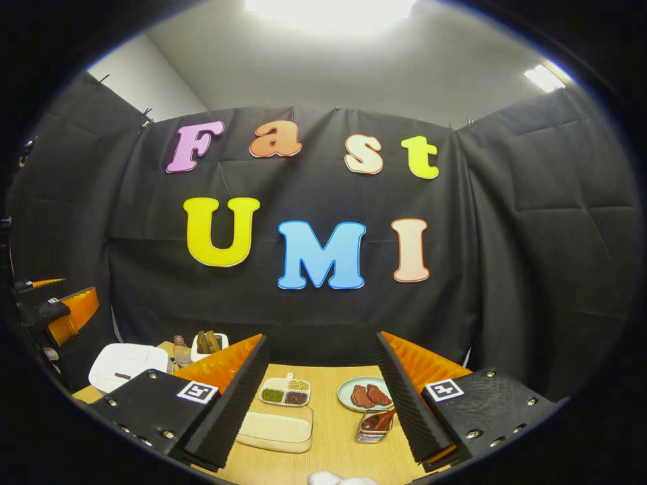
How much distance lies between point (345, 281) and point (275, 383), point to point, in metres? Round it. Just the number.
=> 0.51
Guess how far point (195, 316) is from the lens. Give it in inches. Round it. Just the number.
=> 30
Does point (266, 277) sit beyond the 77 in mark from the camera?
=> no
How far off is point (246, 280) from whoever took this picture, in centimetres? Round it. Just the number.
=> 80
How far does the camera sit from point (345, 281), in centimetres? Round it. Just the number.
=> 83
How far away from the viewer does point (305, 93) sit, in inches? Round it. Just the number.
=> 69
